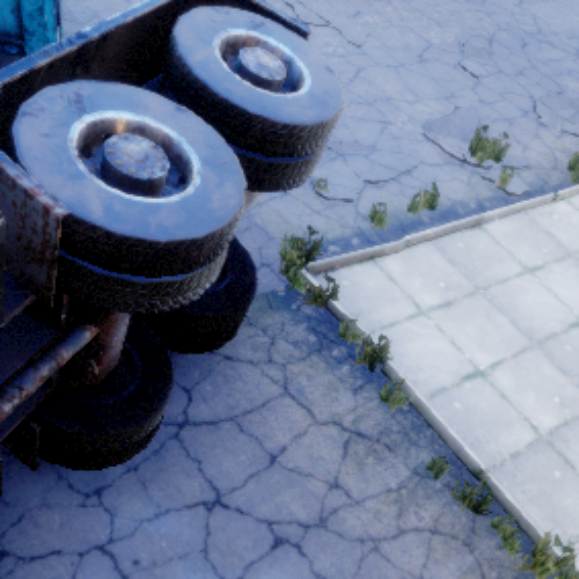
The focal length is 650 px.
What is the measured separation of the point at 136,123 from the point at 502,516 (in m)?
4.51

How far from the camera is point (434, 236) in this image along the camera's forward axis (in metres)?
8.78

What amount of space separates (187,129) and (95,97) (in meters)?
0.53

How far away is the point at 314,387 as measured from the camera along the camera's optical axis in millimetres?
6520

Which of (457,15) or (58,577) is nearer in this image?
(58,577)

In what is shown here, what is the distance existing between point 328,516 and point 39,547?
2.32m

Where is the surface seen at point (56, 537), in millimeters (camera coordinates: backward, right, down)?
(-4892, -1796, 1920)

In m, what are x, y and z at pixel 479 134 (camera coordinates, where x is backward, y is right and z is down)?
(-10.38, 2.90, -2.25)

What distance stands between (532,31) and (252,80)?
12.3 metres

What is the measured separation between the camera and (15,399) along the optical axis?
13.4 feet

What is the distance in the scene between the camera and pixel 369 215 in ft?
28.8

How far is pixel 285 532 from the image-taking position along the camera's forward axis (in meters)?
5.26

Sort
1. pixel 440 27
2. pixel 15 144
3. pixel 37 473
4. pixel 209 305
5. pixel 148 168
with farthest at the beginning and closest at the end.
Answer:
1. pixel 440 27
2. pixel 209 305
3. pixel 37 473
4. pixel 148 168
5. pixel 15 144

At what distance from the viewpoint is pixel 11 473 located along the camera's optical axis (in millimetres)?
5226

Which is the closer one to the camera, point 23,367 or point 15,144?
point 15,144

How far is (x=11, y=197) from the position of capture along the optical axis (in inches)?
138

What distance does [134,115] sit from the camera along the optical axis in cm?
415

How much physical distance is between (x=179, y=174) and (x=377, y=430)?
328 cm

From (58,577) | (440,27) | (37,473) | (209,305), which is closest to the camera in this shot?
(58,577)

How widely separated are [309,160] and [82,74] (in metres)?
1.61

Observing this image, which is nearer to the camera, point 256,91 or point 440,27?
point 256,91

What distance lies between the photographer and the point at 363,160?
984cm

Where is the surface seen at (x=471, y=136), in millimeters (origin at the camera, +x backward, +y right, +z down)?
(-11054, 2961, -2359)
